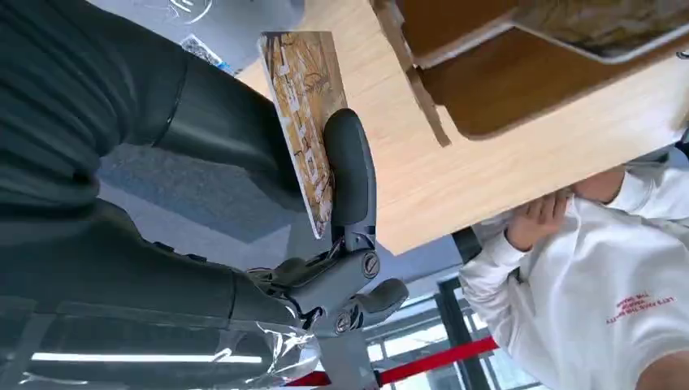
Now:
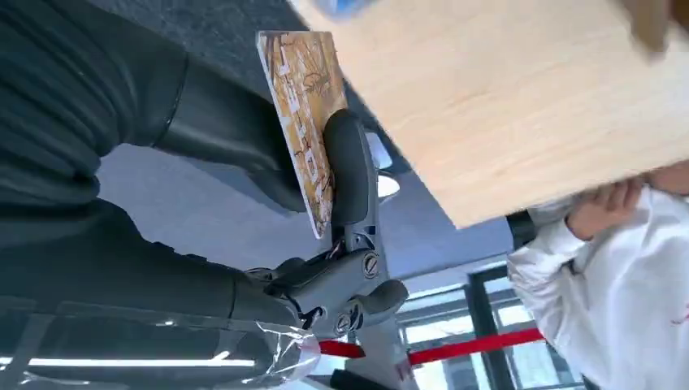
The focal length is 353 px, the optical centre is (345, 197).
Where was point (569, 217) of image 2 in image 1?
[507, 230]
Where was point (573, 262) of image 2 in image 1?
[518, 270]
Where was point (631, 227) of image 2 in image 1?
[564, 235]
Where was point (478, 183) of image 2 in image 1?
[402, 213]
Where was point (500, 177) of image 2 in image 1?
[422, 206]
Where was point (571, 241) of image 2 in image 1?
[512, 253]
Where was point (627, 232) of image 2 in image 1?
[561, 240]
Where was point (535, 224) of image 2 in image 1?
[480, 238]
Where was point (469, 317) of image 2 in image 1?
[442, 325]
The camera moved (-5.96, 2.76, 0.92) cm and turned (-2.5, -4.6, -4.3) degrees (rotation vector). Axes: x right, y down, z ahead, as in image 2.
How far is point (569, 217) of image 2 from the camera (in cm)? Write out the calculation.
Same point in image 1: (507, 230)
Lens distortion: small
Without the rotation = (507, 230) rotated by (2.5, 4.6, 4.3) degrees = (539, 229)
Shift in x = 539 − 569 = -30 px
Pixels from centre = 539 − 345 = 194 px
Depth = (focal length × move right − pixels from centre × move ahead) ÷ shift = (353 × (-5.96) − 194 × 0.92) ÷ (-30) = (-2103.88 − 178.48) ÷ (-30) = -2282.36 ÷ (-30) = 76.1 cm
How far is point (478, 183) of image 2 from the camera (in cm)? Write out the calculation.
Same point in image 1: (402, 213)
Lens distortion: small
Without the rotation = (402, 213) rotated by (2.5, 4.6, 4.3) degrees = (431, 203)
Shift in x = 431 − 478 = -47 px
Pixels from centre = 431 − 345 = 86 px
Depth = (focal length × move right − pixels from centre × move ahead) ÷ shift = (353 × (-5.96) − 86 × 0.92) ÷ (-47) = (-2103.88 − 79.12) ÷ (-47) = -2183 ÷ (-47) = 46.4 cm
